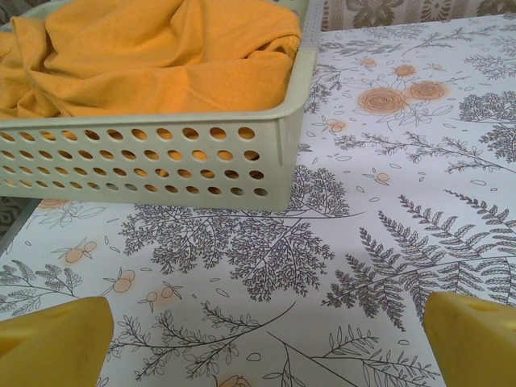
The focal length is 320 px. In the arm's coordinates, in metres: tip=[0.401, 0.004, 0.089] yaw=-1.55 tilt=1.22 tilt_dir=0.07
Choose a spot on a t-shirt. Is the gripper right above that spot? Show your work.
T-shirt: pixel (161, 48)
Spot straight below the gripper: (286, 375)
Gap right in the picture ≈ -0.060 m
Gap up in the picture ≈ 0.159 m
Picture right, in the arm's axes = (cos(yaw), sin(yaw)) = (cos(-1.55), sin(-1.55)) = (0.021, -1.000)
Picture up, in the arm's axes = (-sin(yaw), cos(yaw)) = (1.000, 0.021)
Move = gap right · picture right + gap up · picture up = -0.060 · (0.021, -1.000) + 0.159 · (1.000, 0.021) = (0.158, 0.063) m
New position = tip + move = (0.401, 0.004) + (0.158, 0.063) = (0.559, 0.067) m
Distance to move = √(0.158² + 0.063²) = 0.170 m
Lined up (within 0.02 m)? 0.170 ≥ 0.02, so no
